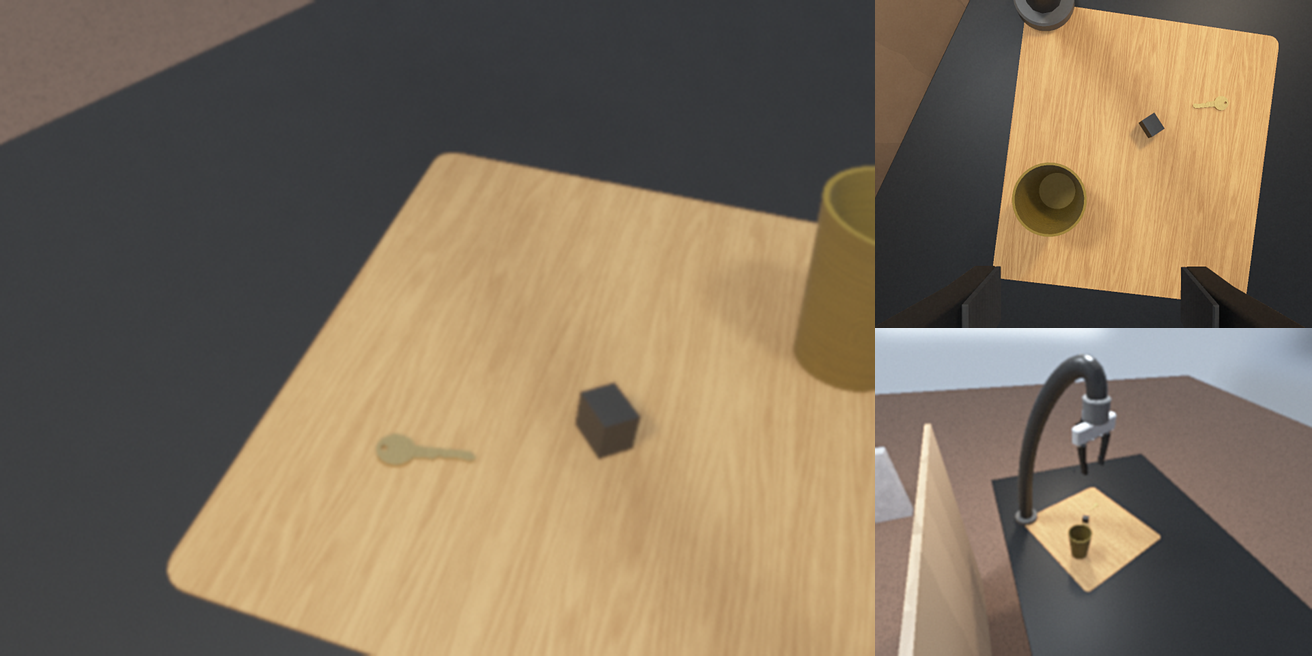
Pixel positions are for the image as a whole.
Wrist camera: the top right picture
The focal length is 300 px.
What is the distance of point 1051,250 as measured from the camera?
46.4cm

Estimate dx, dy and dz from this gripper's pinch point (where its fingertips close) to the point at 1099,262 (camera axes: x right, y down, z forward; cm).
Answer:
(1.0, 10.6, 36.0)

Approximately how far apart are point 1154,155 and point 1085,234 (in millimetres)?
162

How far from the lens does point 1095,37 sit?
18.26 inches

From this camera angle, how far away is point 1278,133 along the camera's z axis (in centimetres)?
47.7

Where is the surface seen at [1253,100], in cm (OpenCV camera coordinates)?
(25.0, -10.0, 47.3)

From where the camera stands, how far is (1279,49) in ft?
1.561

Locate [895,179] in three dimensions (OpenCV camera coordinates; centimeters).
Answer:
(-30.0, 2.3, 45.6)

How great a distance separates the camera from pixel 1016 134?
0.461 meters

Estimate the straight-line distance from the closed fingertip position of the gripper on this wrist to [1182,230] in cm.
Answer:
39.4

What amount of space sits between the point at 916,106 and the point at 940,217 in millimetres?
436

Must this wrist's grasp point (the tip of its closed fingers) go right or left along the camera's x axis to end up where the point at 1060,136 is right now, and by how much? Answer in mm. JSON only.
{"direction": "left", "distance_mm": 50}

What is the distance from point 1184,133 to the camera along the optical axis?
0.470 metres

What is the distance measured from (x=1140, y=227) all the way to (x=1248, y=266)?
0.181 m

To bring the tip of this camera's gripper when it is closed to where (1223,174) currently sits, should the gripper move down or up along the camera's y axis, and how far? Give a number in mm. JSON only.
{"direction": "up", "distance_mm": 30}

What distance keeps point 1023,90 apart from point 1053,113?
2.24 inches

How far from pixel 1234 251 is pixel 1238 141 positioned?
17.3 centimetres

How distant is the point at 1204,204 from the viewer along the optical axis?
472 mm

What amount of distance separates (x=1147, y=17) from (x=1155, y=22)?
16 mm

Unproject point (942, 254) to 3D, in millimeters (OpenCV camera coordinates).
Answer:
(-230, 138, 460)

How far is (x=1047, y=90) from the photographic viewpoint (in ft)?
1.515

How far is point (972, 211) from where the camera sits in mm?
461
